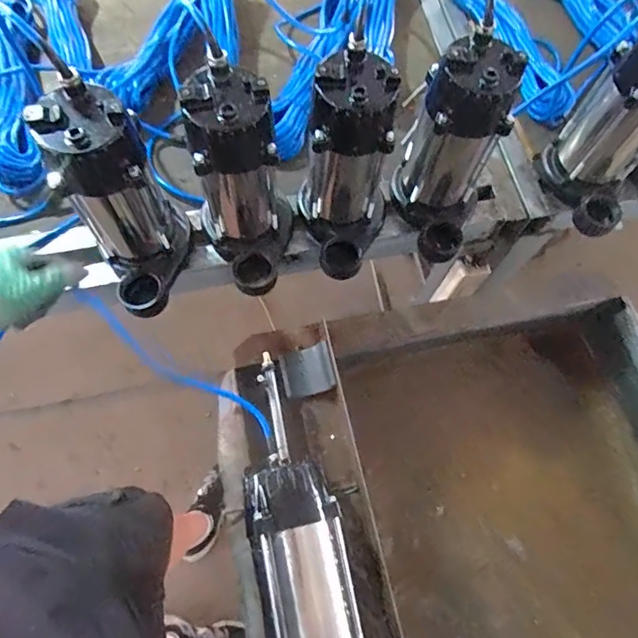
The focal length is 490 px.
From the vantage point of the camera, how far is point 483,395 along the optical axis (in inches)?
32.75

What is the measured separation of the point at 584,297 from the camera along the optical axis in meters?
0.685

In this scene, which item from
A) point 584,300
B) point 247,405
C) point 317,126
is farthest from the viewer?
point 584,300

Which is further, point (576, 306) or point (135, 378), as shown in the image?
point (135, 378)

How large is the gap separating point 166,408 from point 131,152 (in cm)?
99.3

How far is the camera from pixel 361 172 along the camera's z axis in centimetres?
59.5

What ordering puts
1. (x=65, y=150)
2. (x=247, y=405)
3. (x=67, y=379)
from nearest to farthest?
(x=65, y=150), (x=247, y=405), (x=67, y=379)

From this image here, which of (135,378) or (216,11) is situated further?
(135,378)

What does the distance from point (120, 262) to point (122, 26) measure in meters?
0.486

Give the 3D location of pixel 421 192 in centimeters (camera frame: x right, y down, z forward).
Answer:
(13.8, -17.1, 65.8)

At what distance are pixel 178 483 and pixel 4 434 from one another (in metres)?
0.468

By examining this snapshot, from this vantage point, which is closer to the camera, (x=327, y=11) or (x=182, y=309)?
(x=327, y=11)

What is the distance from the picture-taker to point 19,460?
128.7 centimetres

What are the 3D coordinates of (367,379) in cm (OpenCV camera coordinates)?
(8.6, 10.6, 86.1)

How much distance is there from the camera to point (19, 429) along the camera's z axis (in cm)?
127.4

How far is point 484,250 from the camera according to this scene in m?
0.814

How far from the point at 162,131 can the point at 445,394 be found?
630 millimetres

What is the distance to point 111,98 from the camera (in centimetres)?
45.6

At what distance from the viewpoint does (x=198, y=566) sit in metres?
1.219

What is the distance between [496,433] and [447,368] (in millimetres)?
135

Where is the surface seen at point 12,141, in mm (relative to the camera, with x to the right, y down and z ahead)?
(-422, -245, 670)

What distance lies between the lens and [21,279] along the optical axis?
473 mm

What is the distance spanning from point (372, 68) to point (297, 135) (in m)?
0.257
